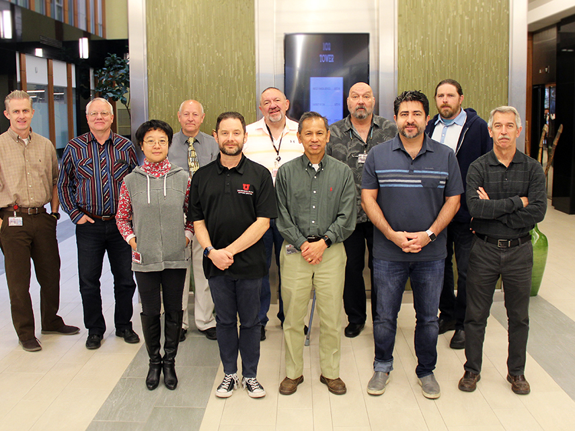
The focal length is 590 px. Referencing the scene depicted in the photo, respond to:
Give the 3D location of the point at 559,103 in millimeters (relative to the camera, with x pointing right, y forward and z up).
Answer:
(4693, 10345, 1929)

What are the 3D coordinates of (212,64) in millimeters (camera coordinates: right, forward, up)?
(-635, 4974, 1270)

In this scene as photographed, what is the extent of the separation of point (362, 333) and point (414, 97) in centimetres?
186

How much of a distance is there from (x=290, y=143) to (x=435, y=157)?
47.7 inches

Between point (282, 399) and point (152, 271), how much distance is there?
1.03 meters

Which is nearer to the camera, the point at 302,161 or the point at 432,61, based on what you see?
the point at 302,161

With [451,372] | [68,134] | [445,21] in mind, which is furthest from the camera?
[68,134]

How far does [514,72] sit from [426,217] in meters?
2.32

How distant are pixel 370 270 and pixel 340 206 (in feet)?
5.76

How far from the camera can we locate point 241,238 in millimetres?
3184

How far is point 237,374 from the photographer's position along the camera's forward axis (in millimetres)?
3589

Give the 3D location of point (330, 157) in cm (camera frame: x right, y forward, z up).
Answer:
(24, 335, 33)

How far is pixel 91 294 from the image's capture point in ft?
13.5

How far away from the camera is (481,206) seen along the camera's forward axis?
3.27 meters

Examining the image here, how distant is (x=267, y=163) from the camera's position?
415 cm

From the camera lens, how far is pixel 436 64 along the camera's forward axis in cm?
498

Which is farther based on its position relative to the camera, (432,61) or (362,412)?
(432,61)

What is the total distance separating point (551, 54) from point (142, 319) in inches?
394

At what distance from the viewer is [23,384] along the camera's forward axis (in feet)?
11.6

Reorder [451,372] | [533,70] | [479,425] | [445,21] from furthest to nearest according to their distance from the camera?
1. [533,70]
2. [445,21]
3. [451,372]
4. [479,425]

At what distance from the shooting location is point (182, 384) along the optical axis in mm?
3511

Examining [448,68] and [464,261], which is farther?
[448,68]

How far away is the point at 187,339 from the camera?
424 cm
